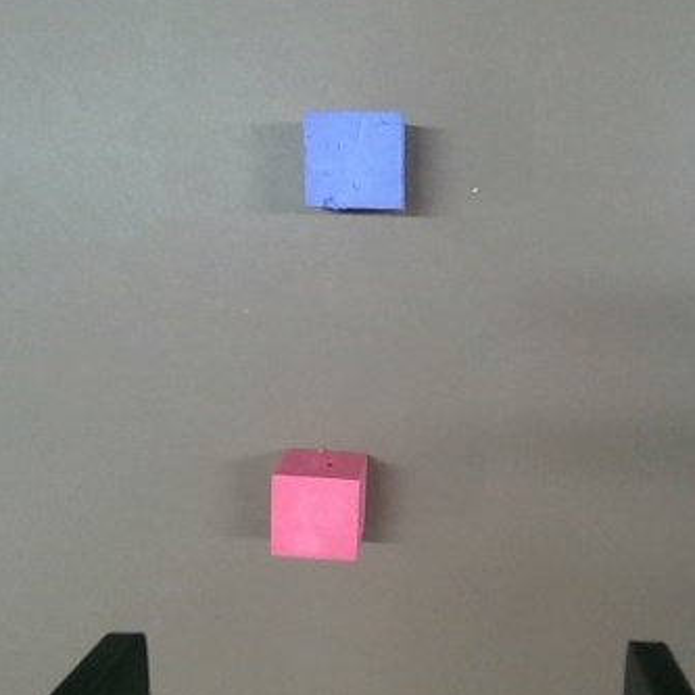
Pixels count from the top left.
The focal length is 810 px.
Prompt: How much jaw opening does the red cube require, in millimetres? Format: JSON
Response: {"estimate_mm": 65}

